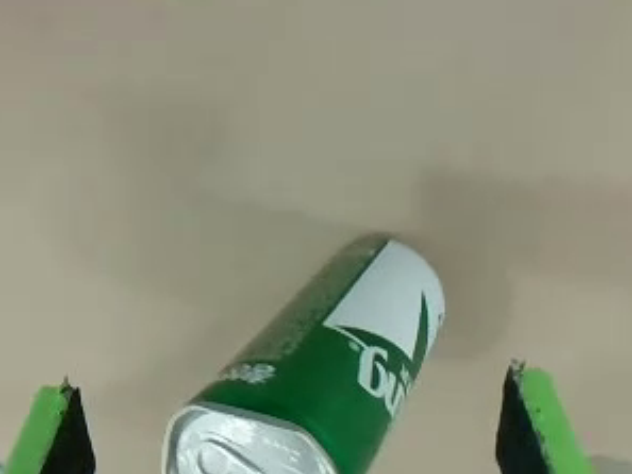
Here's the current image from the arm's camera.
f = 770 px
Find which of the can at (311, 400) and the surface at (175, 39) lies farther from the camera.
The surface at (175, 39).
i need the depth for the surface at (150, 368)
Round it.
0.37 m.
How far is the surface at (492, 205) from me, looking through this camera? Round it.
0.29 m.
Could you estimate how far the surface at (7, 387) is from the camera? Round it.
0.41 m.
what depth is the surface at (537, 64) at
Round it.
0.26 m.
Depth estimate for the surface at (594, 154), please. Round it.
0.27 m.
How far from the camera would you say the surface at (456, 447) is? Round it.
0.33 m.
